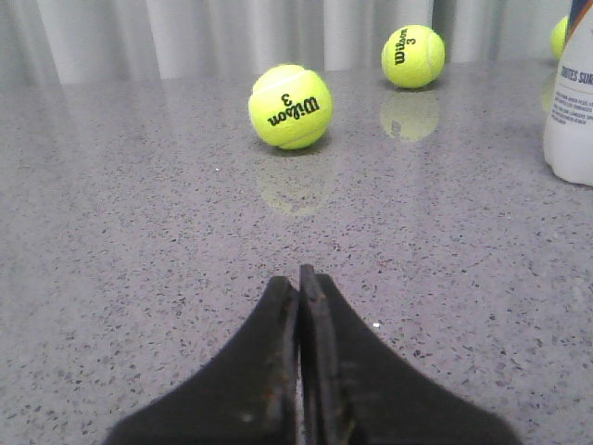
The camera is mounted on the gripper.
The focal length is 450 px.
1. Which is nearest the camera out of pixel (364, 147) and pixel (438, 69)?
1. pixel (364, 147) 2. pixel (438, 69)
1.
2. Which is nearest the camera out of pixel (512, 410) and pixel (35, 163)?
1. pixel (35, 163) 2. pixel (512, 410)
2.
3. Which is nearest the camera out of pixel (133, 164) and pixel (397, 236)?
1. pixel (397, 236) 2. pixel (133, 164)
1.
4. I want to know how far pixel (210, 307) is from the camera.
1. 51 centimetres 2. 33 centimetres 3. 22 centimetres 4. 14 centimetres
3.
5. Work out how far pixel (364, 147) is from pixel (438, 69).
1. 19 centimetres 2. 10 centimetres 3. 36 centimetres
1.
